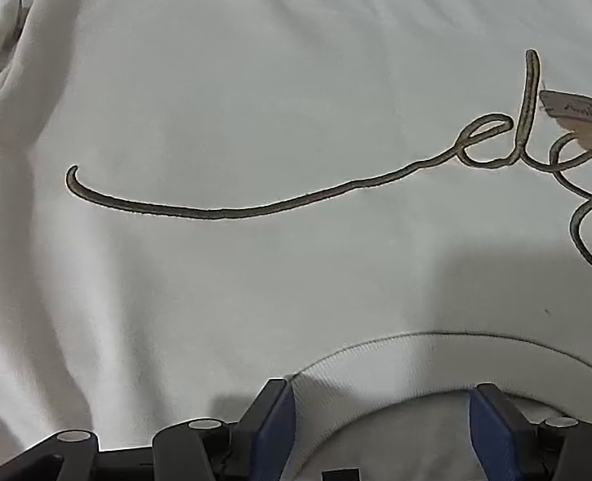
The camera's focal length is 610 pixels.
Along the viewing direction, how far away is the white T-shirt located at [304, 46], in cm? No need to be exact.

~29 centimetres.

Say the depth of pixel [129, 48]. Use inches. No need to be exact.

~11 inches.

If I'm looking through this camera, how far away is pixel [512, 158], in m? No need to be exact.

~0.25 metres.

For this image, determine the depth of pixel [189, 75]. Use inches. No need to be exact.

~10 inches.

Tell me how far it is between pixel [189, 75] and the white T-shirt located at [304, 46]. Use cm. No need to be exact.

~6 centimetres.

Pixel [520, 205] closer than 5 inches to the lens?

No.

